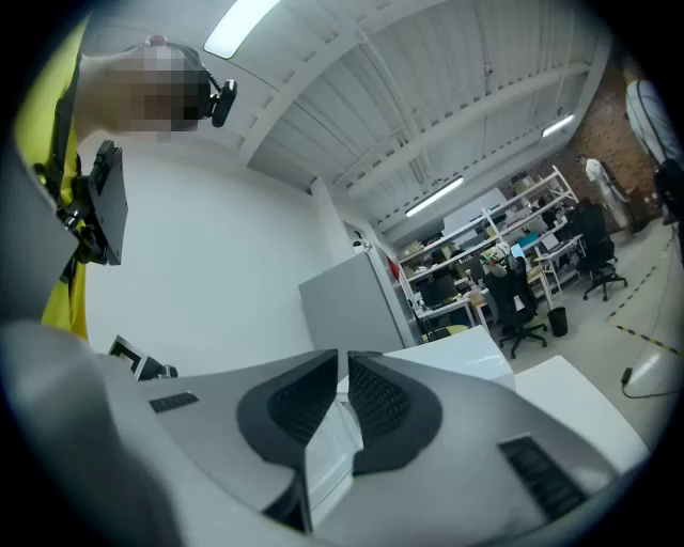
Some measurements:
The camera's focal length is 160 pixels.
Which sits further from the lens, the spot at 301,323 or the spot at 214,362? the spot at 301,323
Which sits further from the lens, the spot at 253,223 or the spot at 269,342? the spot at 253,223
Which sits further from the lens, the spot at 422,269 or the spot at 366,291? the spot at 422,269
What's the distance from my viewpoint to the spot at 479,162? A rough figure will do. approx. 226 cm
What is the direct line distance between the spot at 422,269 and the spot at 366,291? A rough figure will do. approx. 271 cm
